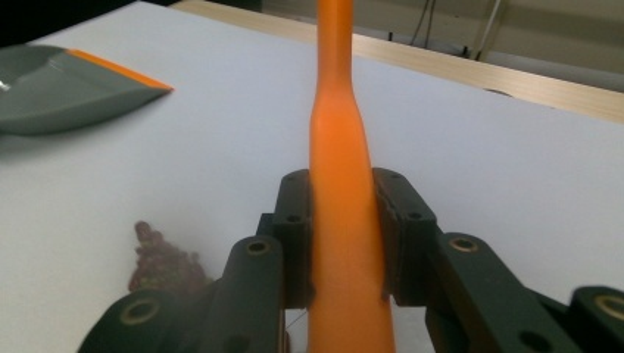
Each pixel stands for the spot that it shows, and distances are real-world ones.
Question: I want to know how far the spot at pixel column 300, row 74 is from the spot at pixel column 206, row 66. Tell me briefly.
Answer: approx 10.9 cm

Question: Which one is more in the foreground, the spot at pixel column 417, row 237 or the spot at pixel column 206, row 66? Tell me briefly.
Answer: Closer: the spot at pixel column 417, row 237

Question: which is deeper the spot at pixel column 300, row 74 or the spot at pixel column 476, row 230
Tell me briefly.
Answer: The spot at pixel column 300, row 74 is farther.

Question: From where this photo was taken, how far away is the spot at pixel column 296, row 84? Tell me briefly.
Answer: Roughly 32.8 cm.

Question: camera to the spot at pixel column 150, row 65 distance pls
Tell me briefly.
Answer: Around 36.8 cm.

Question: Let me know the depth of the spot at pixel column 483, row 144. Tell me briefly.
Answer: Somewhere near 25.7 cm.

Question: Kindly provide the distance between the spot at pixel column 483, row 144 and the spot at pixel column 150, row 65. Tell me briefly.
Answer: 35.8 cm or so.

Question: If you measured straight from the spot at pixel column 296, row 84 to the spot at pixel column 417, row 237 with a ruler, what would you get? Tell me briefly.
Answer: I'd say 27.9 cm.

